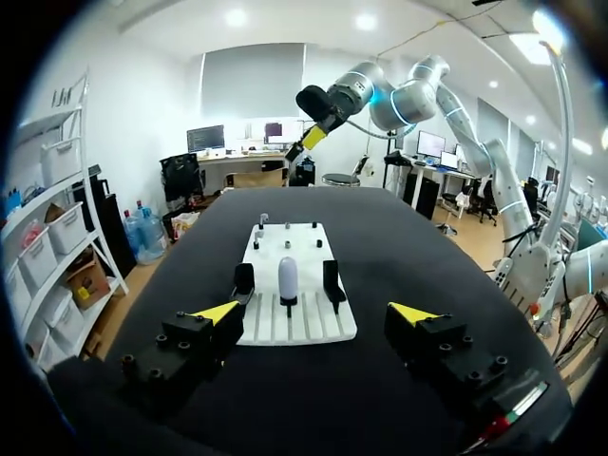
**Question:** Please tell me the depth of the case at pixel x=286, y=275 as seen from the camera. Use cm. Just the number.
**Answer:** 23.1

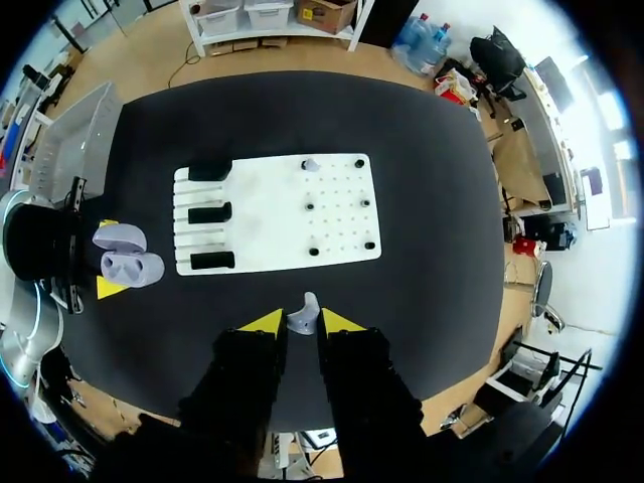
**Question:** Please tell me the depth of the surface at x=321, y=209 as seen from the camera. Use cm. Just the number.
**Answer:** 29.0

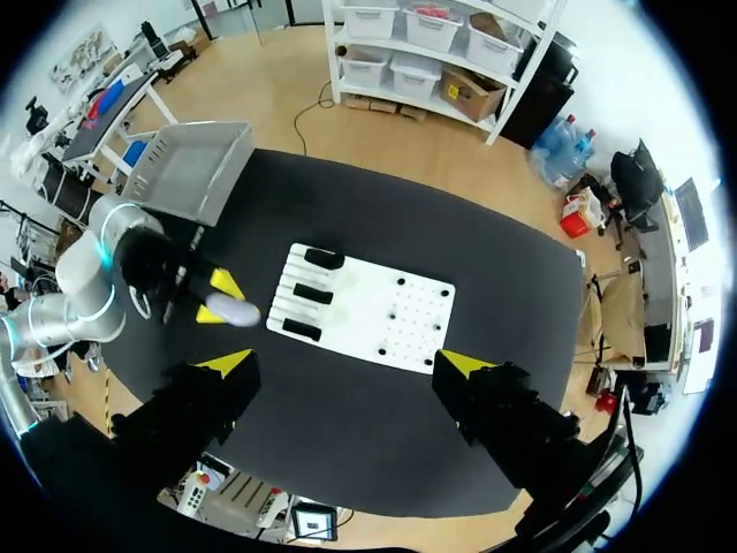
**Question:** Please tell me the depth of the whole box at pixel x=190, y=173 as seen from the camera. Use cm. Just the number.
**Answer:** 48.6

